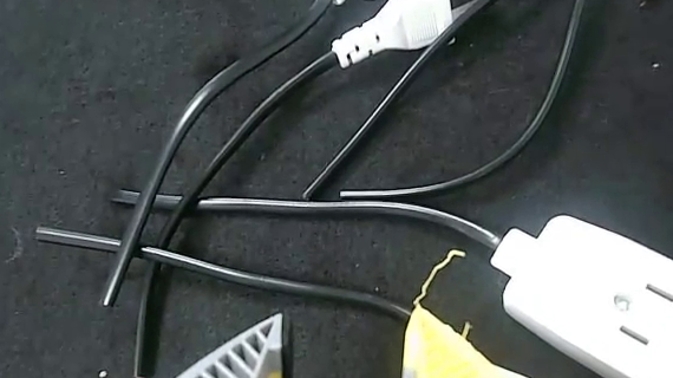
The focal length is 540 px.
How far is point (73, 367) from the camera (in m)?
0.175
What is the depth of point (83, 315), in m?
0.180
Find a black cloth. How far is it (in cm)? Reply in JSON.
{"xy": [78, 60], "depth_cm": 21.4}
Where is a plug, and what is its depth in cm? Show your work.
Location: (613, 302)
Opposite edges: (581, 362), (648, 248)
Size in the image = √((648 − 581)² + (362 − 248)²) = 132 px
Real size ≈ 3.2 cm
Depth = focal length × real size ÷ size in the image = 540 × 3.2 ÷ 132 = 13.1 cm
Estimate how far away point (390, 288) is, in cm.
16.1
